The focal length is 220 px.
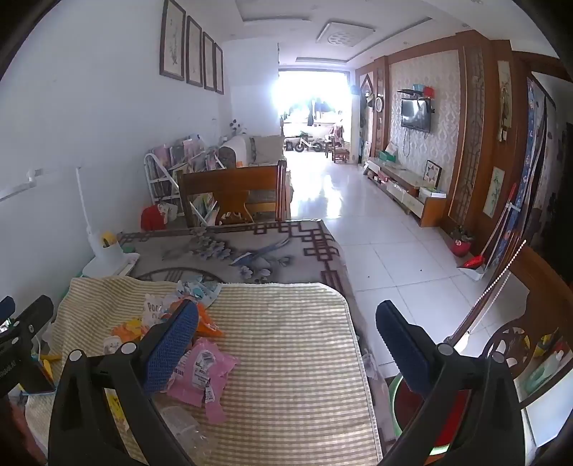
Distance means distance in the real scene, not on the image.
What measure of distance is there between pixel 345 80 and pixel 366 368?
19.290 feet

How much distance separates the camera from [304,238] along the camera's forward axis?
0.687m

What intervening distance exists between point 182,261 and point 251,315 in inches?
12.23

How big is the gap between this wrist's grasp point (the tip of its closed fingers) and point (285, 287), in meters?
0.385

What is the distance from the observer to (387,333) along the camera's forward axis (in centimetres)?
9.5

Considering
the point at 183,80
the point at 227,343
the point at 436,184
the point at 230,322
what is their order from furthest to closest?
the point at 436,184 → the point at 183,80 → the point at 230,322 → the point at 227,343

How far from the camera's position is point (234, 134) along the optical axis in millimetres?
3325

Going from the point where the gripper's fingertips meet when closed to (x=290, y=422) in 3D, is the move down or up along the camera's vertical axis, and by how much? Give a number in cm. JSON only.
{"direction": "down", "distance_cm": 23.8}

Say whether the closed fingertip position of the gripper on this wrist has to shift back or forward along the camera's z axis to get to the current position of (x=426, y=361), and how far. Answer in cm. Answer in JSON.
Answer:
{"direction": "back", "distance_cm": 6.6}

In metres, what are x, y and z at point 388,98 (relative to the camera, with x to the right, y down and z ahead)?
(1.820, -2.577, 3.044)

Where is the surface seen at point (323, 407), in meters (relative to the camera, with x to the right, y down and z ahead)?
(0.057, 0.258, 0.270)

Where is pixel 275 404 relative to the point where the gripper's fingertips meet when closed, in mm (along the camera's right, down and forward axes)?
(-19, 220, 149)

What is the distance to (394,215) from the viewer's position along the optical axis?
2510mm

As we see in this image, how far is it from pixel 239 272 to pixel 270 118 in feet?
11.713

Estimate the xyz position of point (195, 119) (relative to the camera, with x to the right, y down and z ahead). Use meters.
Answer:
(-0.865, -1.159, 1.726)

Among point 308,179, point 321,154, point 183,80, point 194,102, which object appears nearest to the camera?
point 183,80

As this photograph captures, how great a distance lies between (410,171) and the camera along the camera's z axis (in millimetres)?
2886

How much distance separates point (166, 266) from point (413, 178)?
9.972 ft

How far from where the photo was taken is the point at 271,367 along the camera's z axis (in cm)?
33.7

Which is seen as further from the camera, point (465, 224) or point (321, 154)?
point (321, 154)

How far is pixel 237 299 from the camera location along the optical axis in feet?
1.563

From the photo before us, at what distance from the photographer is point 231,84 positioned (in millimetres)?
2827

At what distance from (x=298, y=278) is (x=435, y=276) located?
5.293 feet

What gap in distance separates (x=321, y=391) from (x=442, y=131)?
9.769 ft

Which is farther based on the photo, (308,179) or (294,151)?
(294,151)

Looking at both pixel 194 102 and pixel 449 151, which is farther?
pixel 449 151

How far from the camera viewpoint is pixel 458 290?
1.376 metres
